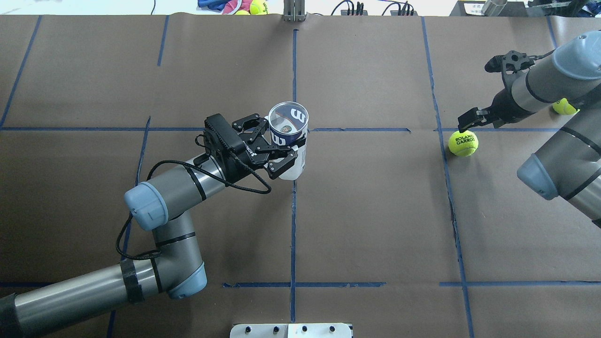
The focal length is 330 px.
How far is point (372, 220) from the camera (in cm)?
81.3
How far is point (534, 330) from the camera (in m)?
0.731
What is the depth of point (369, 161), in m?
0.865
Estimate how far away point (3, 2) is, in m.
1.165
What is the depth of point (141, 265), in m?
0.583
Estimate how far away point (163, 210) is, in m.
0.523
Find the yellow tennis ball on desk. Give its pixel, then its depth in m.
(256, 7), 1.114 m
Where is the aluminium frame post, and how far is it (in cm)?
(294, 10), 99.2 cm
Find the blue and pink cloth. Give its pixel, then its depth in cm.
(227, 6), 117.1 cm
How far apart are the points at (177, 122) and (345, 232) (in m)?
0.535
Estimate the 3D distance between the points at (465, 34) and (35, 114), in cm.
127.0
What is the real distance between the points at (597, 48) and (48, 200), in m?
1.153
